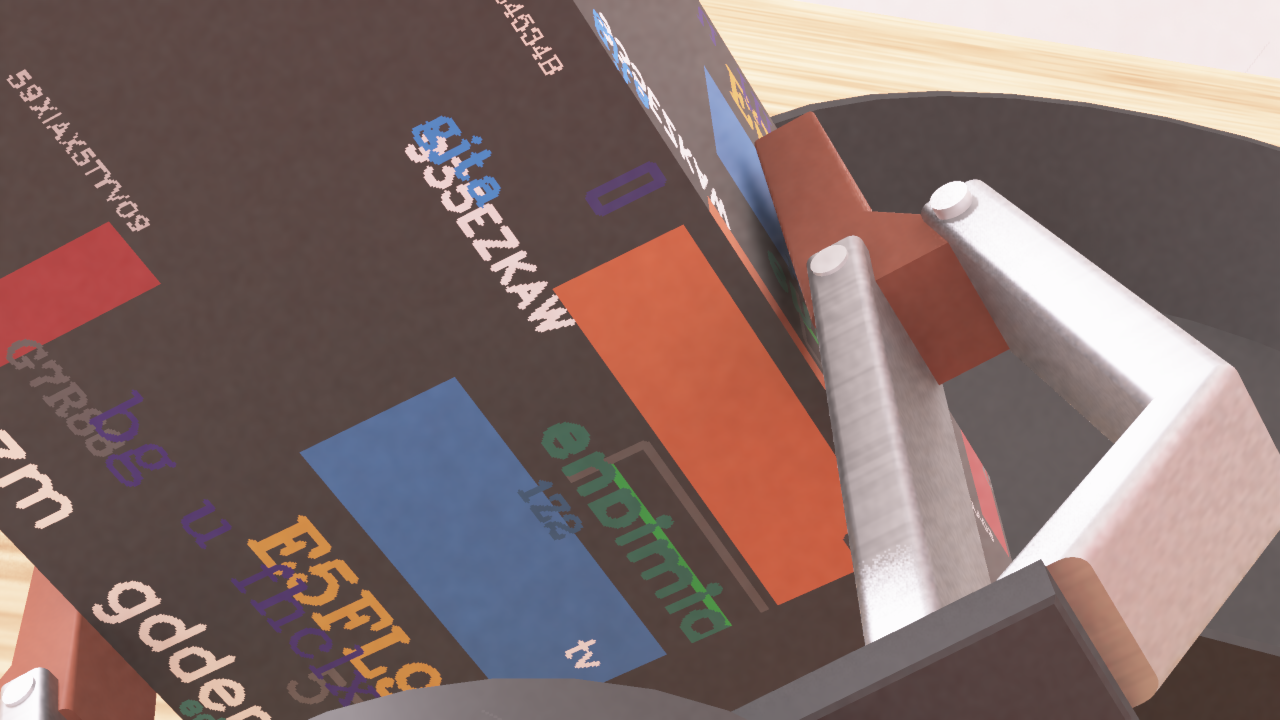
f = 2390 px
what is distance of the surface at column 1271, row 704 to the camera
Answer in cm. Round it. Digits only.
41
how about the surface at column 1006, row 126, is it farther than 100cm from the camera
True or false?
false
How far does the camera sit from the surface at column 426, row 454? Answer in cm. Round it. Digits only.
29
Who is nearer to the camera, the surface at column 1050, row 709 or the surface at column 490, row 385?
surface at column 1050, row 709
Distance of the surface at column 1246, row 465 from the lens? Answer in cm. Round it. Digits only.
23
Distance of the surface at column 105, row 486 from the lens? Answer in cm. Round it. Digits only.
29
